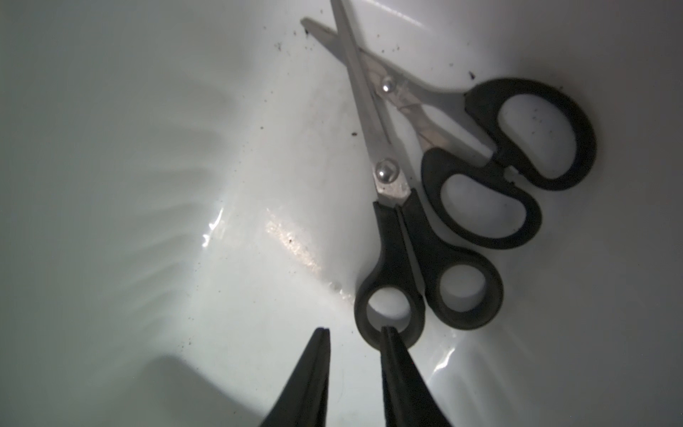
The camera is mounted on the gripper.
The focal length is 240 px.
Q1. What depth would a depth sensor at the camera report for the small black-handled steel scissors seen at (397, 236)?
A1. approximately 10.3 centimeters

Q2. Estimate how far the surface at (369, 56) lies from the small black-handled steel scissors seen at (397, 236) in the physical scene.
A2. approximately 6.7 centimeters

Q3. Guess how far the surface at (498, 119) is from the lens.
A3. approximately 9.2 centimeters

Q4. Need depth of the surface at (281, 81) from the camera.
A4. approximately 9.7 centimeters

Q5. What's the camera's distance to the surface at (239, 184)?
A5. approximately 10.8 centimeters

Q6. What's the camera depth reading for the surface at (555, 214)?
A6. approximately 9.6 centimeters

Q7. Straight-line distance, the surface at (434, 199) to the surface at (498, 119)?
A7. approximately 3.6 centimeters

